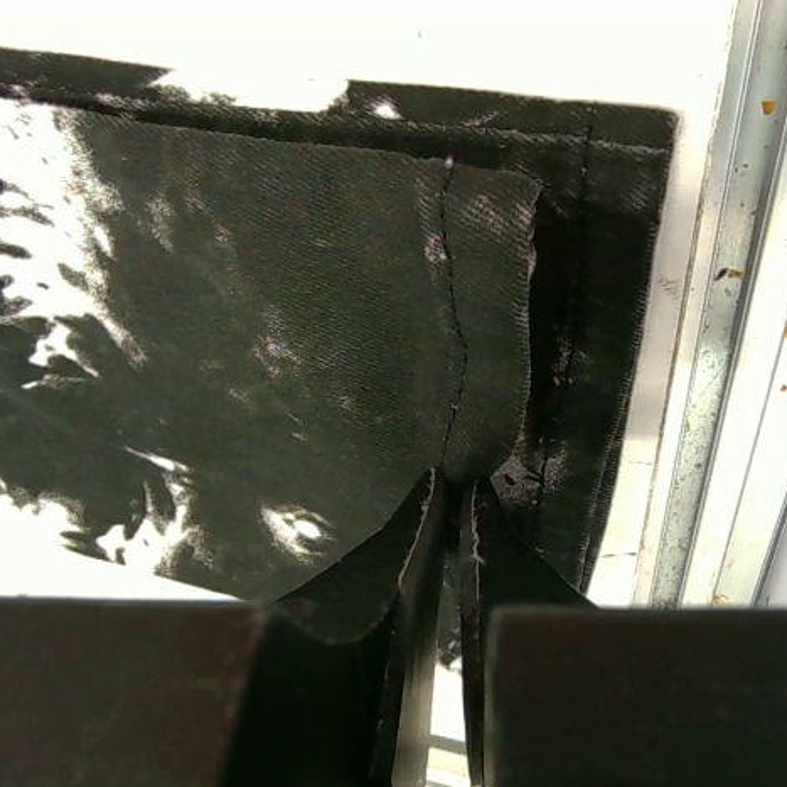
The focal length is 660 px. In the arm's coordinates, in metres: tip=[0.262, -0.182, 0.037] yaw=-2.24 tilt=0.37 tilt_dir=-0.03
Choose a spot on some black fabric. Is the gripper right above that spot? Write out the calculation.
Black fabric: pixel (597, 159)
Spot straight below the gripper: (468, 457)
Gap right in the picture ≈ 0.023 m
Gap up in the picture ≈ 0.067 m
Picture right, in the arm's axes = (cos(yaw), sin(yaw)) = (cos(-2.24), sin(-2.24)) = (-0.620, -0.784)
Picture up, in the arm's axes = (-sin(yaw), cos(yaw)) = (0.784, -0.620)
Move = gap right · picture right + gap up · picture up = 0.023 · (-0.620, -0.784) + 0.067 · (0.784, -0.620) = (0.038, -0.060) m
New position = tip + move = (0.262, -0.182) + (0.038, -0.060) = (0.300, -0.242) m
Length of the move = √(0.038² + (-0.060)²) = 0.071 m
Lined up (within 0.02 m)? 0.071 ≥ 0.02, so no
